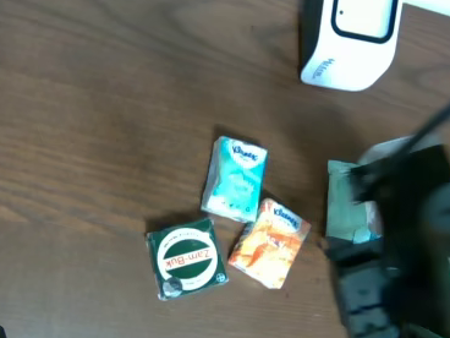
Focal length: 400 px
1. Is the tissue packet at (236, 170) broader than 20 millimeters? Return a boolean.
true
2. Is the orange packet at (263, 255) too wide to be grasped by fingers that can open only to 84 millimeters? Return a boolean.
false
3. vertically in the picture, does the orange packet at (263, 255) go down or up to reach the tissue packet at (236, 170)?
up
